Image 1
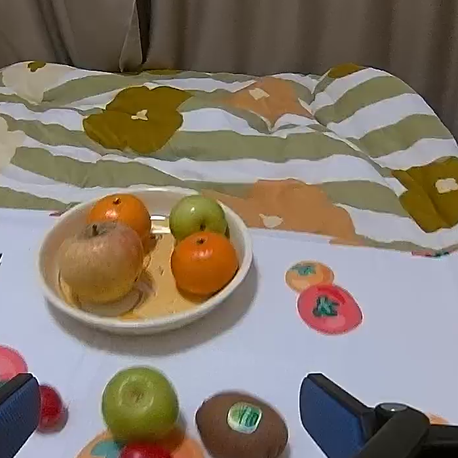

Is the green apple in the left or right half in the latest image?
left

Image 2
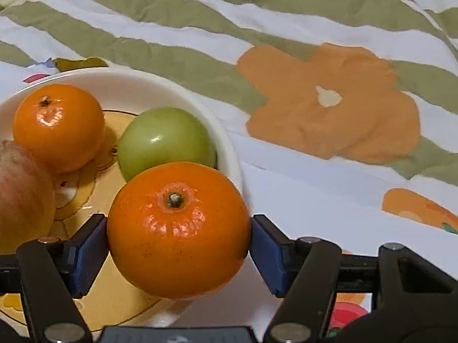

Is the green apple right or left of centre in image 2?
left

